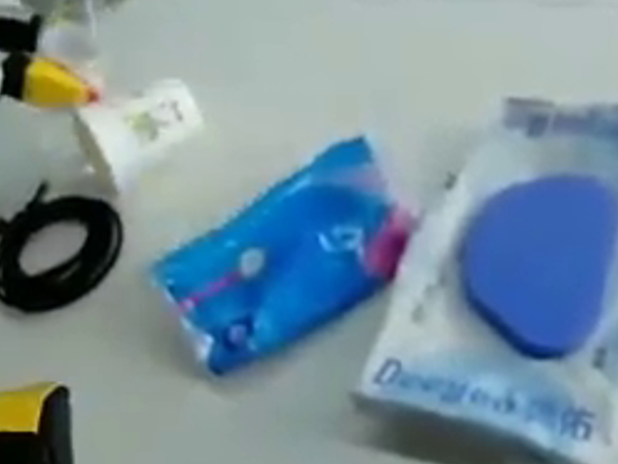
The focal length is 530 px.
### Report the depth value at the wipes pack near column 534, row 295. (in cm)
Estimated at 22.0 cm.

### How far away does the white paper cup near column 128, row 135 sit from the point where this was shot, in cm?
Roughly 32.4 cm from the viewpoint.

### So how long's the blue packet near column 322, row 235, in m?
It's 0.121 m long.

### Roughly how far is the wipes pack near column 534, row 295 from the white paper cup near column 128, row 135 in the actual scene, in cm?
~26.5 cm

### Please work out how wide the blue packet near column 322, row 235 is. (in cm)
Maybe 6.8 cm.

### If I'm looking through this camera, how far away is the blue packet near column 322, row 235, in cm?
About 25.9 cm from the camera.

